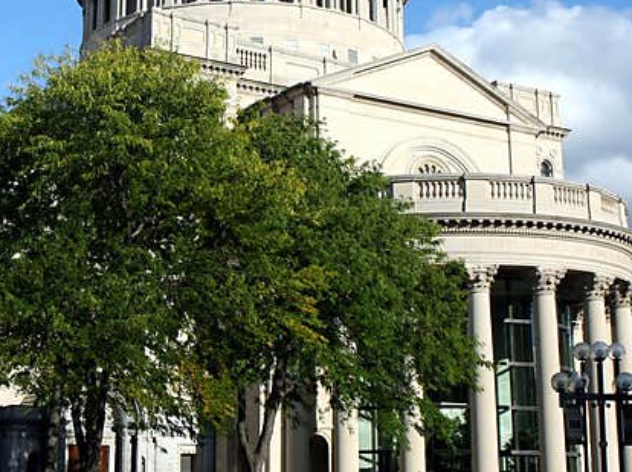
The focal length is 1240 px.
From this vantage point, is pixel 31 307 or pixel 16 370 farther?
pixel 16 370

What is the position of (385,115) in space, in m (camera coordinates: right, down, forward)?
(3.59, -6.26, 64.61)

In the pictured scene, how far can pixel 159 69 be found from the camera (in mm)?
37005

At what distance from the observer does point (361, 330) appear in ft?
135

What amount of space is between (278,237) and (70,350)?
6.89 meters

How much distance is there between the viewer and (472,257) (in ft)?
179

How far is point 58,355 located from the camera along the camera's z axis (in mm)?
31632

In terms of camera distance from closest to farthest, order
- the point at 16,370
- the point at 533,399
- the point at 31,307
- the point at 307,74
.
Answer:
the point at 31,307, the point at 16,370, the point at 533,399, the point at 307,74

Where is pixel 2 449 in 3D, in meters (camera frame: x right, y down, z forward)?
(-13.16, 8.97, 52.00)

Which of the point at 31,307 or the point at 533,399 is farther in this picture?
the point at 533,399

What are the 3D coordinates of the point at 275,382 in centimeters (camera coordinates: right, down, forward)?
(-132, 473, 4059)

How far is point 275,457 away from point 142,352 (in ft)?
85.2

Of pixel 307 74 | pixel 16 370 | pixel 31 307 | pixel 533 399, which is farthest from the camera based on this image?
pixel 307 74

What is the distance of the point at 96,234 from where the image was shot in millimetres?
34332

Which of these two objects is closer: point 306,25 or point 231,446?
point 231,446

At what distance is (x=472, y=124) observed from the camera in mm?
68167

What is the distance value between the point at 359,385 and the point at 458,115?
2895 centimetres

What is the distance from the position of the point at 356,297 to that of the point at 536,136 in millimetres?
33329

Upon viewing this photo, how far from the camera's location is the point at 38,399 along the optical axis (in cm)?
3423

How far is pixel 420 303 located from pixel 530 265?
38.2 ft

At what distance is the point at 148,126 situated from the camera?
114 ft

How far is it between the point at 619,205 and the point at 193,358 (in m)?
31.0

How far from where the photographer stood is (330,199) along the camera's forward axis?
41.8 meters
